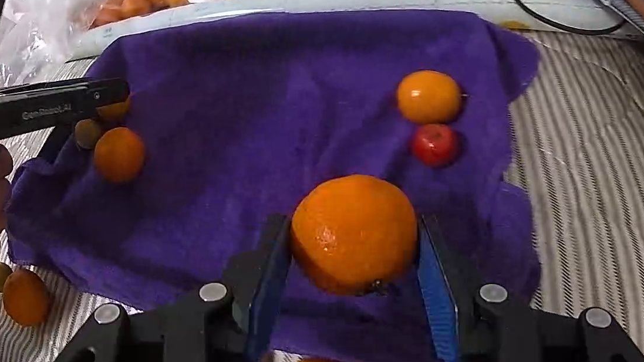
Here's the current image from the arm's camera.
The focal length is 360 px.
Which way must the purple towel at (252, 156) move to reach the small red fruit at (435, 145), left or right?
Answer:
right
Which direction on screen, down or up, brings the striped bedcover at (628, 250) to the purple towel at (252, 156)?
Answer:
up
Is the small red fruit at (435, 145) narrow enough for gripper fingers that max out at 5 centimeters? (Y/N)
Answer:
Y
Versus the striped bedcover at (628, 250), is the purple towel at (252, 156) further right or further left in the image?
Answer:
left
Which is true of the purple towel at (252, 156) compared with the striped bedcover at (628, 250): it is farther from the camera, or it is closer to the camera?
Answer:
farther
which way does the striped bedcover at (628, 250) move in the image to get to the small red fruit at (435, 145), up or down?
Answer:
up
